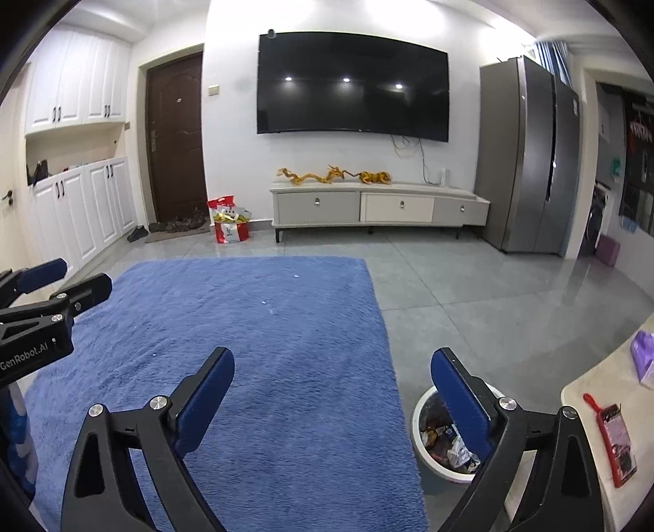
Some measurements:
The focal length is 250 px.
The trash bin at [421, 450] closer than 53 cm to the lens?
yes
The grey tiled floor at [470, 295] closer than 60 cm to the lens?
no
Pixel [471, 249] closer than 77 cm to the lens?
no
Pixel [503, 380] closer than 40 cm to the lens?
no
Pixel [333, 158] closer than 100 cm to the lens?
no
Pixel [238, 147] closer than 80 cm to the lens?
no
